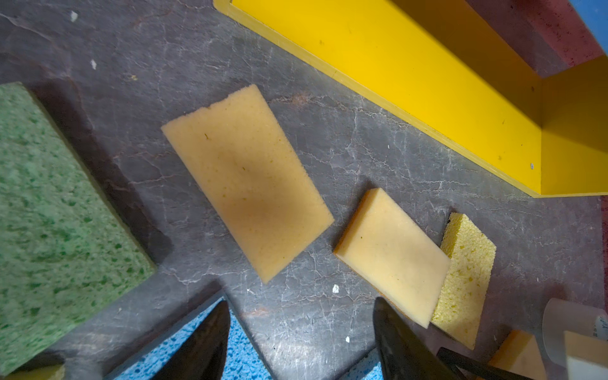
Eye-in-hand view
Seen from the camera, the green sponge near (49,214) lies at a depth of 11.3 cm.
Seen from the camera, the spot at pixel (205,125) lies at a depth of 14.2 cm.
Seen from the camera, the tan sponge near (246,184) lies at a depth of 15.1 cm.
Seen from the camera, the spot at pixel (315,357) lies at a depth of 17.8 cm.
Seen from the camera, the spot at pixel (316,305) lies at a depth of 18.3 cm.
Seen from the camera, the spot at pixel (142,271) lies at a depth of 12.5 cm.
